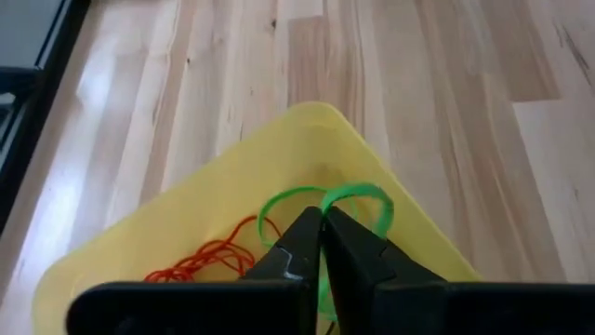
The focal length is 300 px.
point (27, 264) depth value = 23.6cm
point (36, 230) depth value = 24.7cm
point (435, 39) depth value = 24.2cm
point (234, 218) depth value = 21.3cm
